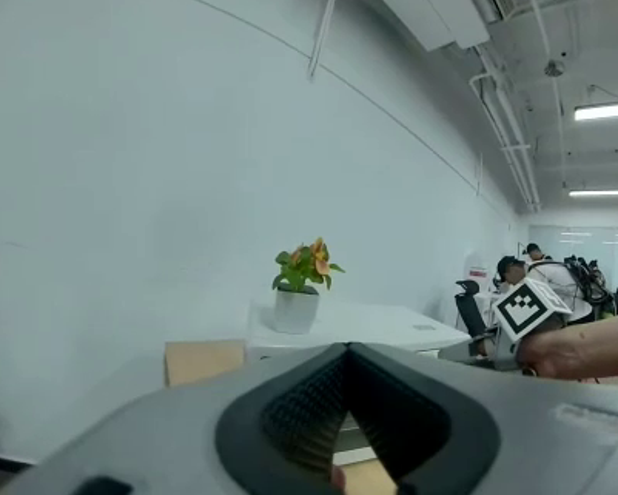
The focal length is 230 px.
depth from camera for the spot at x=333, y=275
About 1216 mm.
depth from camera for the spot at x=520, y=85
About 1860 mm.
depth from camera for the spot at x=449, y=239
About 1955 mm.
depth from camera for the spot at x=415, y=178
About 1587 mm.
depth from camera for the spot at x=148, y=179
About 732 mm.
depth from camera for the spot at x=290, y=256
About 374 mm.
